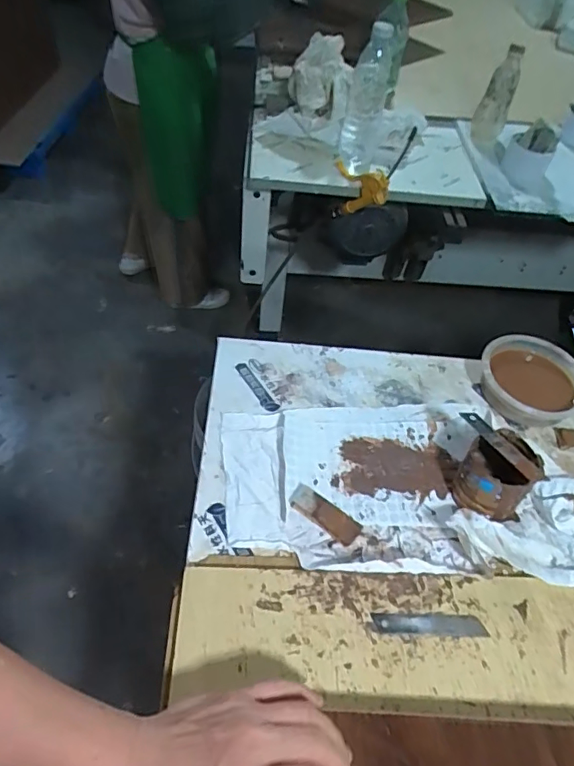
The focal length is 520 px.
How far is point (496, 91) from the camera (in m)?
0.979
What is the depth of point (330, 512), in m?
0.508
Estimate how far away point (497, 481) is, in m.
0.491
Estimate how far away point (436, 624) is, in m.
0.452
